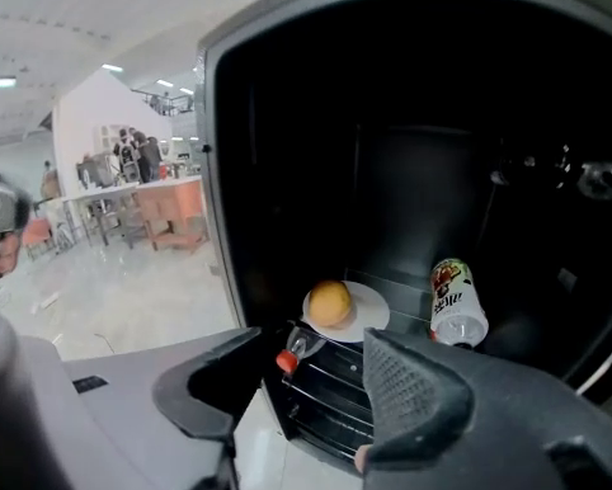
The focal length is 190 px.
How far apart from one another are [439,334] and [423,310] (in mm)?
187

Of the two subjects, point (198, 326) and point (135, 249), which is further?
point (135, 249)

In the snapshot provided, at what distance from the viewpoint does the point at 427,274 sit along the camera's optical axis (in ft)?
1.311

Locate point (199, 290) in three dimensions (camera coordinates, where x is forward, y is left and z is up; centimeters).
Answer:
(160.0, 94.8, -41.2)

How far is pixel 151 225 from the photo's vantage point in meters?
2.044

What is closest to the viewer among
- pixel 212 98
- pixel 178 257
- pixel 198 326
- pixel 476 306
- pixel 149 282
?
pixel 212 98

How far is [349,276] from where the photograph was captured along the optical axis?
0.504 m

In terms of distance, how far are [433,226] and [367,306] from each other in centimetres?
21.6

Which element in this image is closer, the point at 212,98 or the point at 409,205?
the point at 212,98

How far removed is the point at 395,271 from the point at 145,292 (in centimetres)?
208.0

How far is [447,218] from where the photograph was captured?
337mm

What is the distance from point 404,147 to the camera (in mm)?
333

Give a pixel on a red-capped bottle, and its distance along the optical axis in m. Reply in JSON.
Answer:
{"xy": [290, 356], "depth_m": 0.311}

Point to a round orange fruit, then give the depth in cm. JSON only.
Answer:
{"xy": [332, 302], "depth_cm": 29.4}

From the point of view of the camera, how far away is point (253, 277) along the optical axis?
0.806 ft

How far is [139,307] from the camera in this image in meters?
1.343

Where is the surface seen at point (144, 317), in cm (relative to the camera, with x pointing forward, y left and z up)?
(125.9, 130.5, -60.7)

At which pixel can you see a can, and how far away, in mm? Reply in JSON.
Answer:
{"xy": [459, 302], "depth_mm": 234}

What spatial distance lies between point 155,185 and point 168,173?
37.8cm

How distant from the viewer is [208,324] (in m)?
1.280

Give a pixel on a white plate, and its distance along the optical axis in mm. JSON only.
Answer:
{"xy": [363, 310], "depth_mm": 340}
